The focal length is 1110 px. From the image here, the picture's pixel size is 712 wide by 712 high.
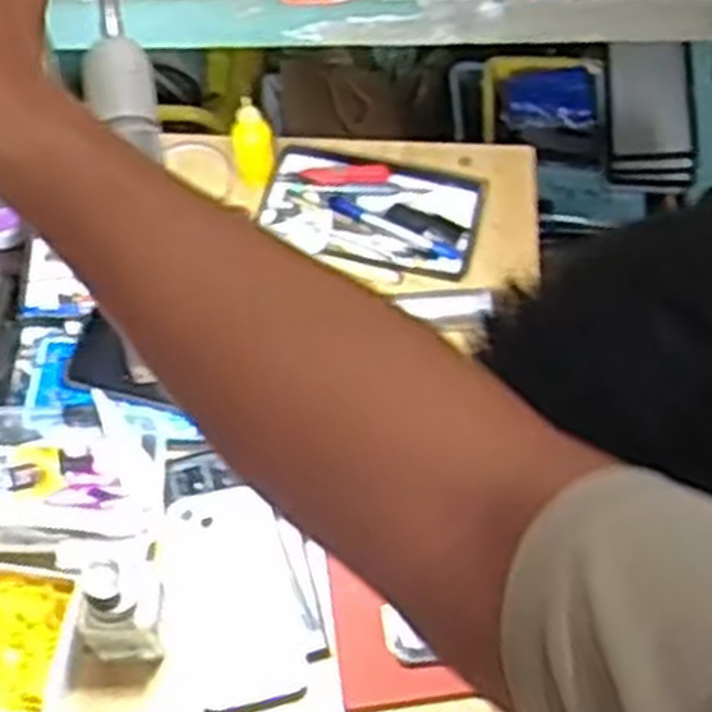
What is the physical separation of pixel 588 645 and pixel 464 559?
6.8 cm

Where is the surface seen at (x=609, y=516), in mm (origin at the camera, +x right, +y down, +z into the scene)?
(70, 44, 319)

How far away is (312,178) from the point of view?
979 millimetres

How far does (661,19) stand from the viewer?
3.270 feet

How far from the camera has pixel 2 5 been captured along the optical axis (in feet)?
1.330

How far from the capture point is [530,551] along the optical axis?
33.7cm

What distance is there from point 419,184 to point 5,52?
612 mm

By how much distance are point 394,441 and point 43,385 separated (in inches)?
23.36

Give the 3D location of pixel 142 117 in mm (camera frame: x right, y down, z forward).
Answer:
(-113, -125, 570)

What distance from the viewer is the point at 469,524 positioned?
1.200 feet

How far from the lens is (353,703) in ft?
2.623

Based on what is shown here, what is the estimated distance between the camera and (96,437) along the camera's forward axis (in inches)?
33.27

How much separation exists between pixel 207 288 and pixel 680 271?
0.623ft

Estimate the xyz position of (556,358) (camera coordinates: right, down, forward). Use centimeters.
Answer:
(8.3, 0.0, 47.2)

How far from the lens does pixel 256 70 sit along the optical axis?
1481 millimetres

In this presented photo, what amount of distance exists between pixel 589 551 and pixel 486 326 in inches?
8.05

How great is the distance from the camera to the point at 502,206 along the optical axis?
38.25 inches
